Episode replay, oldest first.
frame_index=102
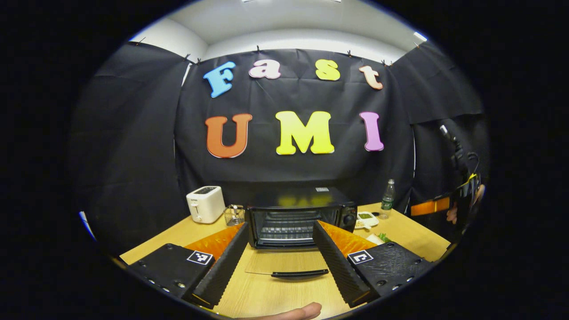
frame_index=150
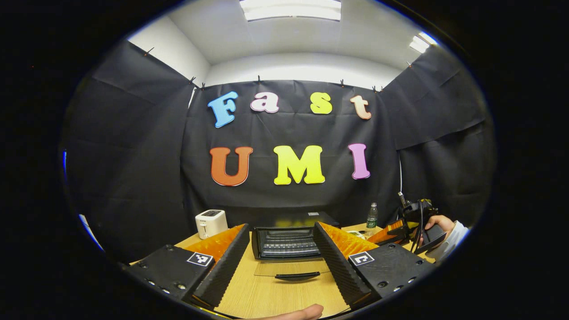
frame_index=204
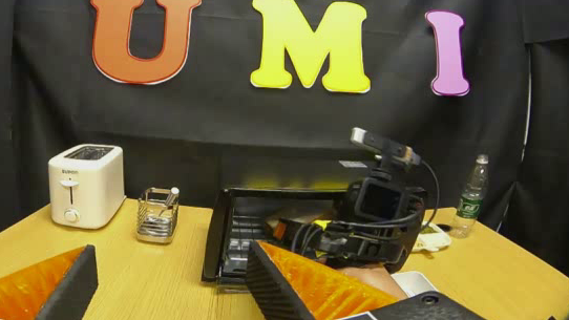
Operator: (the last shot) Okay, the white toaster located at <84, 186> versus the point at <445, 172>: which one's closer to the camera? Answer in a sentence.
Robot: The nearer to the camera, of the white toaster located at <84, 186> and the point at <445, 172>, is the white toaster located at <84, 186>.
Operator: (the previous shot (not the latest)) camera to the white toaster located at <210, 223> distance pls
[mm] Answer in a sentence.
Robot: Along the camera's viewing axis, the white toaster located at <210, 223> is 545 millimeters out.
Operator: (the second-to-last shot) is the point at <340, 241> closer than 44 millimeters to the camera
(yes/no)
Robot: No
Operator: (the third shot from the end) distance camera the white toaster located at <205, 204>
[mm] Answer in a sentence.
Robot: From where the picture was taken, the white toaster located at <205, 204> is about 504 millimeters away.
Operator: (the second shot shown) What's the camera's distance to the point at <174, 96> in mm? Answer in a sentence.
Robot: The point at <174, 96> has a depth from the camera of 730 millimeters.
